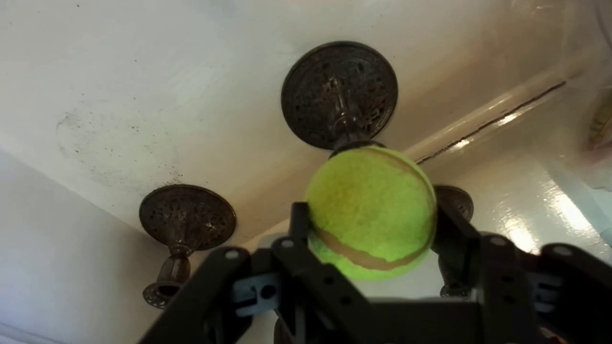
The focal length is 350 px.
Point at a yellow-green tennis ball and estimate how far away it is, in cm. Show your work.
Position in the image: (370, 196)
Edges: (367, 146), (376, 279)
Apparent span = sqrt((376 - 367)^2 + (279 - 146)^2) = 133 px
Real span: about 5.6 cm
Distance from the camera = focal length * real span / apparent span = 350 * 5.6 / 133 = 14.7 cm
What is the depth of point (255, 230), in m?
0.373
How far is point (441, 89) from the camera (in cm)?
27.9
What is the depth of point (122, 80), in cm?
25.6
